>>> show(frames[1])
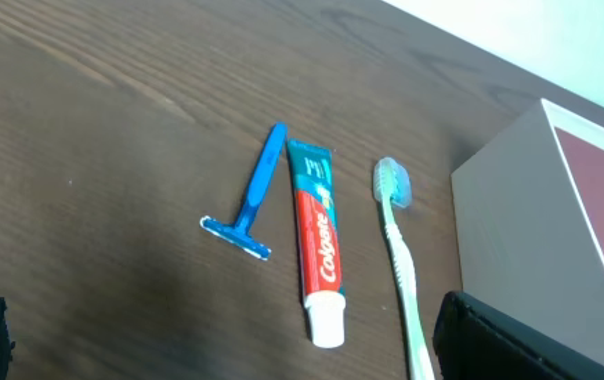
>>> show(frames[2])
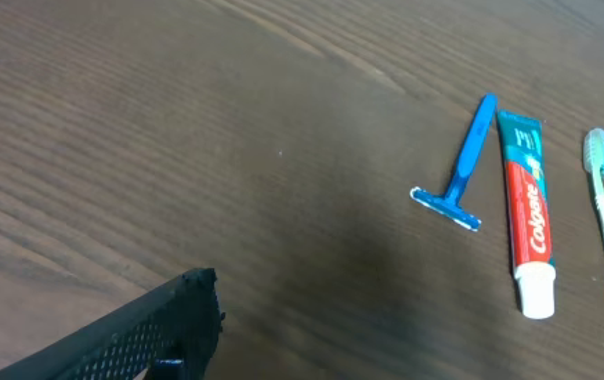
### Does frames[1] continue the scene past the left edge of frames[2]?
No

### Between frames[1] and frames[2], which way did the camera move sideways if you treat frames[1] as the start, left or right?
Left

